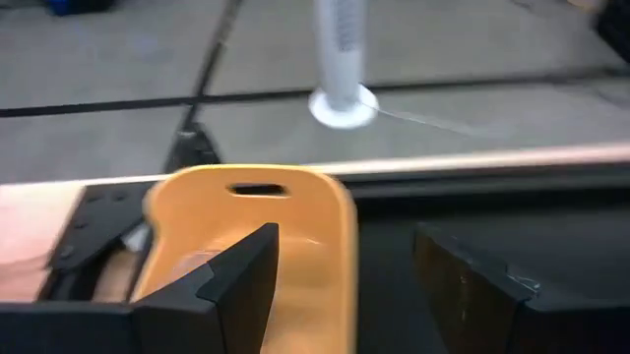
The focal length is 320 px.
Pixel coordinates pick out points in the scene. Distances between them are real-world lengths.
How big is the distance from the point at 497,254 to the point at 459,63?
5.363ft

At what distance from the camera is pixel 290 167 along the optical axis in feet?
0.527

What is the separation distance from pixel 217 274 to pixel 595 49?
6.870ft

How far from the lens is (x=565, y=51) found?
1543 millimetres

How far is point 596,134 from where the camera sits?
124.6 centimetres

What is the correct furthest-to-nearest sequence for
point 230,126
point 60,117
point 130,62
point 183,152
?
point 130,62 → point 60,117 → point 230,126 → point 183,152

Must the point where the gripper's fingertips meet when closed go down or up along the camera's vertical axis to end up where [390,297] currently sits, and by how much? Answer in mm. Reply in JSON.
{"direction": "down", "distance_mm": 47}

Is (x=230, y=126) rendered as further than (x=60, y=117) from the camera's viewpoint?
No

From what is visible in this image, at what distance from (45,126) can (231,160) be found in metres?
1.099

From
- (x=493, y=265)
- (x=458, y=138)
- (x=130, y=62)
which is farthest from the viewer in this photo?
(x=130, y=62)

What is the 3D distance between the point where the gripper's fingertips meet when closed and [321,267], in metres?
0.077

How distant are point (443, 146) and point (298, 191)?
1.247 metres

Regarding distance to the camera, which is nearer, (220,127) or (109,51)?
(220,127)

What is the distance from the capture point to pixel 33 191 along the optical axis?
252 mm

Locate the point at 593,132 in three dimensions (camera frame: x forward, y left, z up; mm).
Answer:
(1254, -1093, 189)

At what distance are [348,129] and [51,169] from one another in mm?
1372

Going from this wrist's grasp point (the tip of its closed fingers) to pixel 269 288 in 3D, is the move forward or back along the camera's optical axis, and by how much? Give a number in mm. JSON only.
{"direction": "back", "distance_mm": 19}

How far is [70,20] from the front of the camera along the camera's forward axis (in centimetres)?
231.0

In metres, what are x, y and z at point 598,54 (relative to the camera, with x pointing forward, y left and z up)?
(1.503, -1.337, 0.597)

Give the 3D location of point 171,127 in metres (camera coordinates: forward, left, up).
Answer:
(1.528, 0.702, 0.253)

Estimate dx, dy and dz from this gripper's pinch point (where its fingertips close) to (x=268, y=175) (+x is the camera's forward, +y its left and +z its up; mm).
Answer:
(55, 36, 21)

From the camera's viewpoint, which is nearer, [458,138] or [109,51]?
[458,138]

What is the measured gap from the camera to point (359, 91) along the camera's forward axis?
1399 millimetres

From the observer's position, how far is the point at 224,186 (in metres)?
0.172

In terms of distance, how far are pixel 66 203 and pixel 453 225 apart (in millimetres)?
282

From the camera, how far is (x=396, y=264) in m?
0.190

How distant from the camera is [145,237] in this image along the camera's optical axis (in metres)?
0.194
